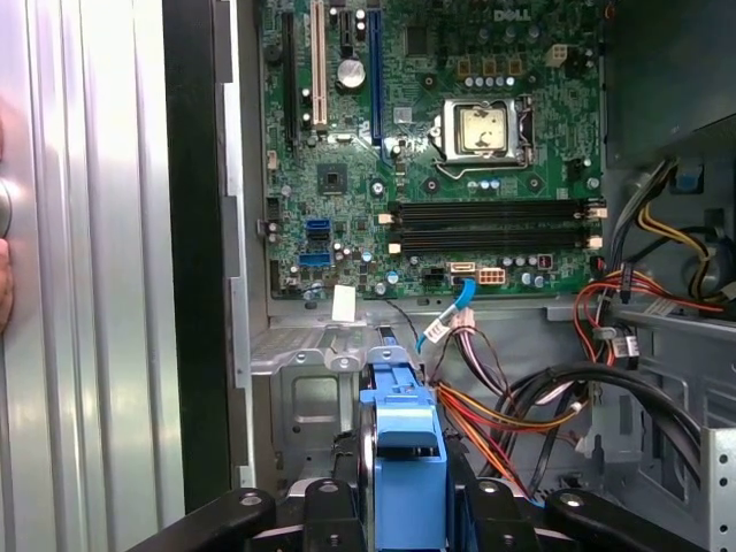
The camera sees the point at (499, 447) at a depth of 11.2 inches.
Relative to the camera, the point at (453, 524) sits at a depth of 4.6 inches.
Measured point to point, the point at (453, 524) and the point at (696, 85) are 10.6 inches apart.
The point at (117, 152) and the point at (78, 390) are 7.4 inches apart.
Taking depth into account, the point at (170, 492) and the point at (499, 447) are 10.1 inches apart.
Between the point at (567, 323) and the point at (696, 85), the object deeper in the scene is the point at (567, 323).
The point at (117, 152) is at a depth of 13.6 inches.
